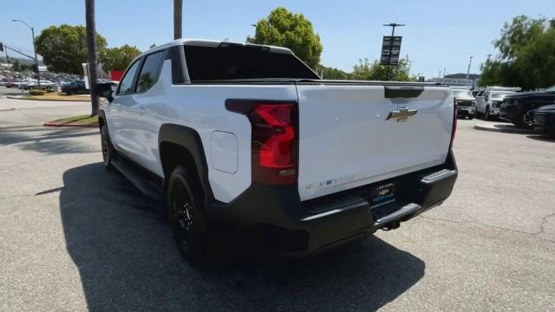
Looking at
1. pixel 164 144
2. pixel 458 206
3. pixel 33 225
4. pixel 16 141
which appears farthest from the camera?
pixel 16 141

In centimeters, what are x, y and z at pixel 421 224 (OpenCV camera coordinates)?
(166, 79, 402)

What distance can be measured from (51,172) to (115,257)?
382cm

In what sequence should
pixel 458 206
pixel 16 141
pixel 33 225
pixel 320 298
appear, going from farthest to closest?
pixel 16 141 → pixel 458 206 → pixel 33 225 → pixel 320 298

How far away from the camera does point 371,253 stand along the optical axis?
3.31 metres

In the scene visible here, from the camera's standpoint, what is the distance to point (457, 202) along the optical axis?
4805 mm

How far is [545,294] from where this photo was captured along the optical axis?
272 centimetres

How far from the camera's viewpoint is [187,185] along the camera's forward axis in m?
2.76

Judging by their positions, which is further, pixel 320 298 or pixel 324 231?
pixel 320 298

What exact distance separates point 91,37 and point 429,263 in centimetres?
1463

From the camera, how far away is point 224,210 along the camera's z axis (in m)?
2.36

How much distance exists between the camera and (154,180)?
3.98m

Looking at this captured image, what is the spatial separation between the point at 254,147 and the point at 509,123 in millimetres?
19672

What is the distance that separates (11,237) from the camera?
3.51 m

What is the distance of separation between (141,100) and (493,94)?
20591 millimetres

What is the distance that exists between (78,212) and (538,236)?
5.21 metres

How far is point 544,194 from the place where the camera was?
17.2ft

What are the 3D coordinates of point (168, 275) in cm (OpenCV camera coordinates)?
(-89, 98, 287)

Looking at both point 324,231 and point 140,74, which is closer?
point 324,231

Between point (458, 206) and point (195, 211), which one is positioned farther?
point (458, 206)

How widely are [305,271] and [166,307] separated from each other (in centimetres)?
114

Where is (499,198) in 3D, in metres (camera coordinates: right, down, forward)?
(3.18, 0.60, 5.01)

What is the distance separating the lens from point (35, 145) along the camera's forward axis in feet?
28.1
